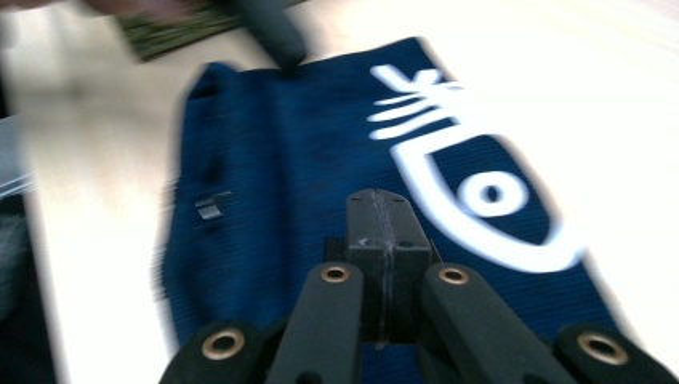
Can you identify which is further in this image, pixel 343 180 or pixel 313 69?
pixel 313 69

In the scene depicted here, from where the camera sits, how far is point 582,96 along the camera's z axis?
0.785 feet

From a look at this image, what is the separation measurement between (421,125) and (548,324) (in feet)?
0.438

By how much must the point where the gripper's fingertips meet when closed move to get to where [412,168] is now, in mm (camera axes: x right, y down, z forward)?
(34, -20, 91)

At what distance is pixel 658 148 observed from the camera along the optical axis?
0.689 feet

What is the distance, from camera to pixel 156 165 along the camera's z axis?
22.4 cm

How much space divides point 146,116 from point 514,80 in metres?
0.270

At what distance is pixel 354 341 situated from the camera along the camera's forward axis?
5.2 centimetres

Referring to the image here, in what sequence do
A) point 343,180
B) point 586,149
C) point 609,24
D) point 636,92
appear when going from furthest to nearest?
point 609,24
point 636,92
point 586,149
point 343,180

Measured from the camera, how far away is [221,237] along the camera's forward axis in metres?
0.170

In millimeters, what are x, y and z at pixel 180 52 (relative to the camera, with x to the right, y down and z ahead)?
(-137, -121, 299)

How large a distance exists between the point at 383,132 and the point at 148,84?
19.3 centimetres

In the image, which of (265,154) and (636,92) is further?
(636,92)

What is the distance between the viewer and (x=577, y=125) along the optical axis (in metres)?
0.224

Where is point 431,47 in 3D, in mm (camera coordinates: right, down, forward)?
(75, -118, 282)

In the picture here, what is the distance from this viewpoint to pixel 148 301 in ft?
0.563

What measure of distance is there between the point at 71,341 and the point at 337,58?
0.243 m

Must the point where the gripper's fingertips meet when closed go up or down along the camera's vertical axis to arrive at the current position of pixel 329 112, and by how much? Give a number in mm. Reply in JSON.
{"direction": "up", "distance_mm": 58}

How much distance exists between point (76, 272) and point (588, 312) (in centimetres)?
25.1

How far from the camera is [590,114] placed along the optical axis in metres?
0.230

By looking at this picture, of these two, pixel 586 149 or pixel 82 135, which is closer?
pixel 586 149

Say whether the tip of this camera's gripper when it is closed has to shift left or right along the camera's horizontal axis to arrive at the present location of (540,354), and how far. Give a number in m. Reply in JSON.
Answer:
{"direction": "right", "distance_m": 0.019}

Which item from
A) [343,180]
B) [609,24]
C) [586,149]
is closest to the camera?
[343,180]

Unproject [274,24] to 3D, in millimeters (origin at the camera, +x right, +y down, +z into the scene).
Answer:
(-32, -84, 174)

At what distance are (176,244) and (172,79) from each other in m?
0.163

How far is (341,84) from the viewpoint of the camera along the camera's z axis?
0.248m

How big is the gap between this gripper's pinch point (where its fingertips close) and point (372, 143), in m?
0.106
